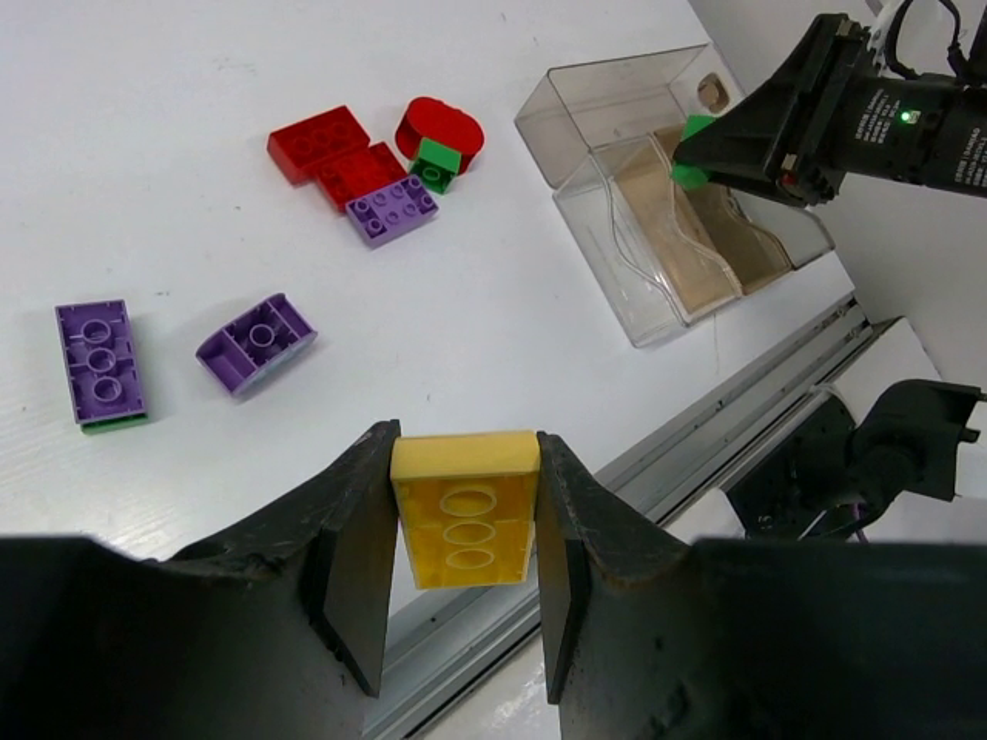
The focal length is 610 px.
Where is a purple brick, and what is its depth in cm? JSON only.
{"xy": [97, 343], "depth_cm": 31.2}
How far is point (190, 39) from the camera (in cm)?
41.7
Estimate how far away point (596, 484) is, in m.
0.10
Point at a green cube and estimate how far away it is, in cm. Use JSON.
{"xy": [437, 162], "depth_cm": 44.2}
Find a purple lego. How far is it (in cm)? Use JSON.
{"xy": [272, 332], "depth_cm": 34.4}
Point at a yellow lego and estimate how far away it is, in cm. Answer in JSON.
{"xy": [464, 489], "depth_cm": 12.9}
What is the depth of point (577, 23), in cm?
60.9
